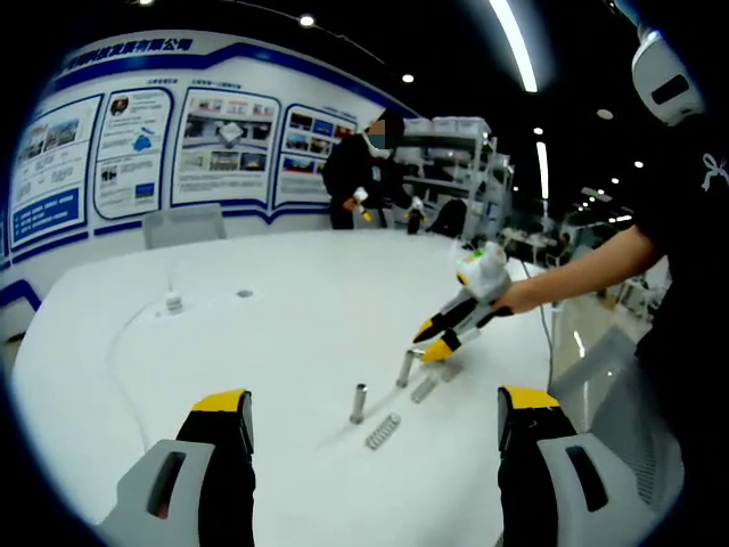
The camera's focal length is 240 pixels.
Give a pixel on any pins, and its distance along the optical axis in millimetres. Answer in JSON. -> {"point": [359, 403], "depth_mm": 234}
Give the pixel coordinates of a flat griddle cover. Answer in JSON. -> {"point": null}
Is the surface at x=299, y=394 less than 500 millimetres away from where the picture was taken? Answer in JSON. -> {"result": true}
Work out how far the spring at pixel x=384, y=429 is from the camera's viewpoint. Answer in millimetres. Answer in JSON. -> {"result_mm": 239}
